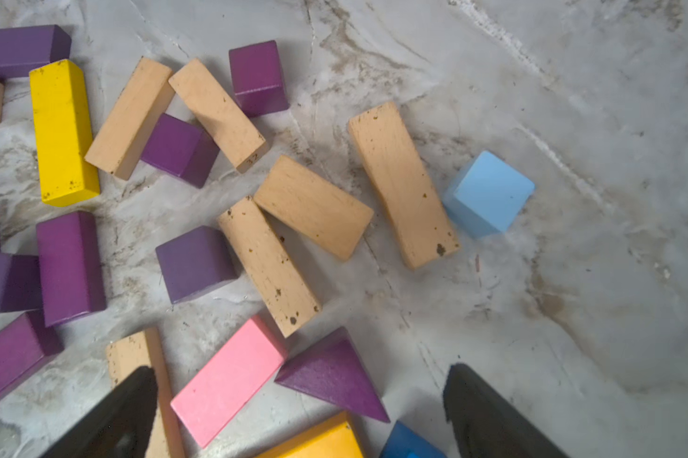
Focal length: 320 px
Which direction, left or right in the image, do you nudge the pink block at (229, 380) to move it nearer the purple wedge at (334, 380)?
right
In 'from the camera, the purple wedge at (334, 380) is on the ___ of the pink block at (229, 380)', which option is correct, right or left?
right
